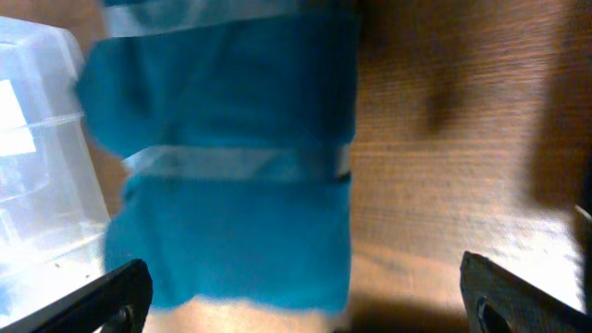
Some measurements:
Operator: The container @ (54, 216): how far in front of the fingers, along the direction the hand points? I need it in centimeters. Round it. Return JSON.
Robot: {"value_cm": 22}
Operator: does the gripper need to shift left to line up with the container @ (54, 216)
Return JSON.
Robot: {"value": true}
